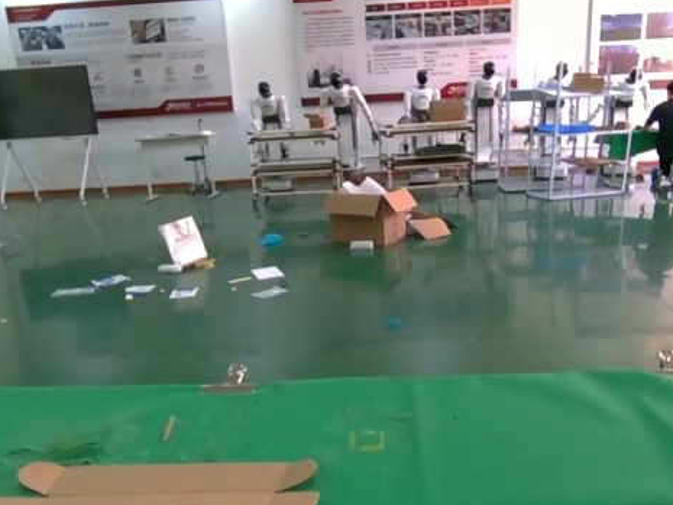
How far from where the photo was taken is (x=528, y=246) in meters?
4.24

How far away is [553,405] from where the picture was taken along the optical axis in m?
0.66

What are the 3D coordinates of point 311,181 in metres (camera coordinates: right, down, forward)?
(-0.277, -0.819, 6.707)

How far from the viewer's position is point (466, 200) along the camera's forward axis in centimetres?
604.2

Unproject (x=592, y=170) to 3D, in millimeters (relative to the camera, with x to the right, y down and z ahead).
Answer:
(2937, -945, 6379)

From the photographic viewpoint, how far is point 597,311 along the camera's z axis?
116.35 inches

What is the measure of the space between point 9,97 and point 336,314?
578.6 cm

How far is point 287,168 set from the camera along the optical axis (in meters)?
6.49

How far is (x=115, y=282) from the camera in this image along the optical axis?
3.83 metres

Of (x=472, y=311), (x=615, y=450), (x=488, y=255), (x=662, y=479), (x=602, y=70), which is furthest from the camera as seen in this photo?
(x=602, y=70)

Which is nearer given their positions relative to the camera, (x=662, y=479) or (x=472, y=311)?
(x=662, y=479)

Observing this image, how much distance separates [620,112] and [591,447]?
6.53 meters

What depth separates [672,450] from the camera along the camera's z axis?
55.0cm

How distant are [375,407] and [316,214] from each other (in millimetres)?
5075

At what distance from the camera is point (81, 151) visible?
23.406 feet

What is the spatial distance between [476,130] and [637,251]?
2.91 m

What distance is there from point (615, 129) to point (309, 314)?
433.3cm

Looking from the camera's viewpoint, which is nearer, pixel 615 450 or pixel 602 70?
pixel 615 450

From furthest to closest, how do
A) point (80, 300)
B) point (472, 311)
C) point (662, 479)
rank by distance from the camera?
point (80, 300)
point (472, 311)
point (662, 479)

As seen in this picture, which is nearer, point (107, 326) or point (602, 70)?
point (107, 326)

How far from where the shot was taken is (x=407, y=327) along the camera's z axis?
9.456ft

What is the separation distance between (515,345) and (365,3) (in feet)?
17.51

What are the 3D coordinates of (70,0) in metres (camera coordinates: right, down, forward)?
(-3.039, -2.877, 6.792)
